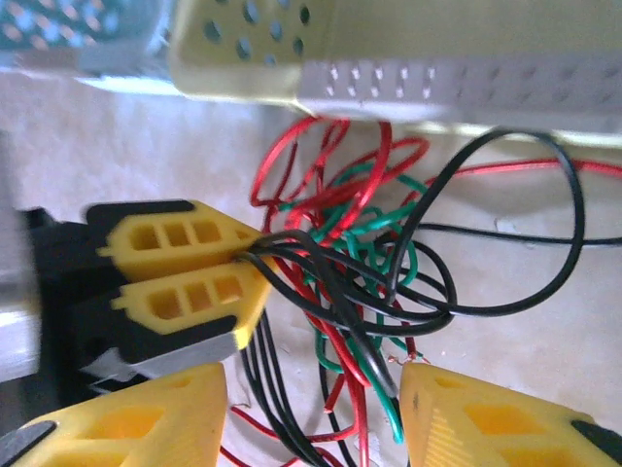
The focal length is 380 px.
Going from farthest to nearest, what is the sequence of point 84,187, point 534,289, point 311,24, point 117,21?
point 84,187
point 117,21
point 311,24
point 534,289

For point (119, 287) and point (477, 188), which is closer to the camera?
point (119, 287)

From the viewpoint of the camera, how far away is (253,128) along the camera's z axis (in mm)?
225

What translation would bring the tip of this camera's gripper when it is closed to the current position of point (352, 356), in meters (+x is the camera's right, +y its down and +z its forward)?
(0.014, 0.008, 0.047)

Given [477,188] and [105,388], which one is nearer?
[105,388]

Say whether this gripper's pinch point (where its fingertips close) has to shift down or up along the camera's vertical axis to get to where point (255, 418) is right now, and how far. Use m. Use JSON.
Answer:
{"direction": "down", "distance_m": 0.067}

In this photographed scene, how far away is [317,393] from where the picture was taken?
0.19 m

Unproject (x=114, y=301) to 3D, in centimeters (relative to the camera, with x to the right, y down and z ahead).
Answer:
(-6.2, 2.0, 11.9)

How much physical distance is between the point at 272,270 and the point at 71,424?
0.08 m

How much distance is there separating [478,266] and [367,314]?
5.4cm

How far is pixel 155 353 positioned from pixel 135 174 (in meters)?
0.21

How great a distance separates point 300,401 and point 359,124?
0.473 ft

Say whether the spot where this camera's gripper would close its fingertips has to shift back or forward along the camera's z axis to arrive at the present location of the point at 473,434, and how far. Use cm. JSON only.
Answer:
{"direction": "back", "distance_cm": 3.3}

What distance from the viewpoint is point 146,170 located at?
11.14 inches

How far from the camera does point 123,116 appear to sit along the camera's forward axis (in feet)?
0.99

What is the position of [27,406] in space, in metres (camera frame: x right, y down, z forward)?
(-0.077, 0.045, 0.102)

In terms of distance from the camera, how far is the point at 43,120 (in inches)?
15.18

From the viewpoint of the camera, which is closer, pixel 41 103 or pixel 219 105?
pixel 219 105

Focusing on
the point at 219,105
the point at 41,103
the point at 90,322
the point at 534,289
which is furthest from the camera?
the point at 41,103

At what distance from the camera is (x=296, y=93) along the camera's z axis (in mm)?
103

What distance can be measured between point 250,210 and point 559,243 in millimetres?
154

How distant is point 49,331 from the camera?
11.0 cm

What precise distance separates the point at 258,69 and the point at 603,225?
0.419 feet

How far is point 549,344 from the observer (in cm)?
14.0

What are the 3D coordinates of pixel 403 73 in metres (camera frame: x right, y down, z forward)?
(0.021, -0.037, 0.086)

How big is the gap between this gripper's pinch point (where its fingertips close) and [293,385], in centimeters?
11.7

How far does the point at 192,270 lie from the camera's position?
0.477ft
